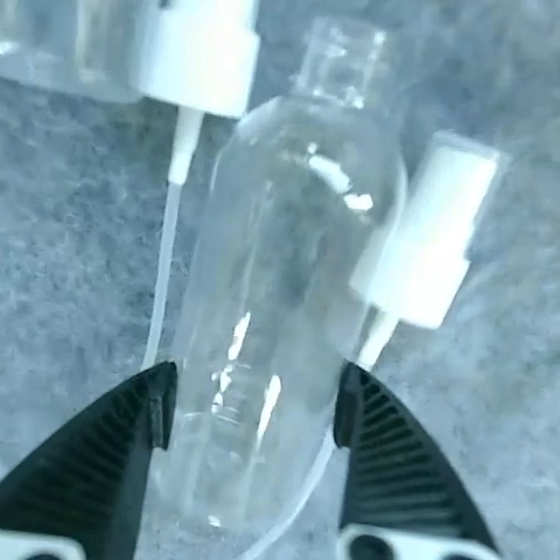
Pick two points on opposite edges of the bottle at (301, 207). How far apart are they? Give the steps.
Physical span ≈ 14.7 cm
Edge pixels: (202, 520), (361, 23)
Apparent span = √((361 - 202)² + (520 - 23)²) = 522 px
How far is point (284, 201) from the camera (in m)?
0.128
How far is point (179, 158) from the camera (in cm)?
12.6
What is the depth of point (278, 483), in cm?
15.2
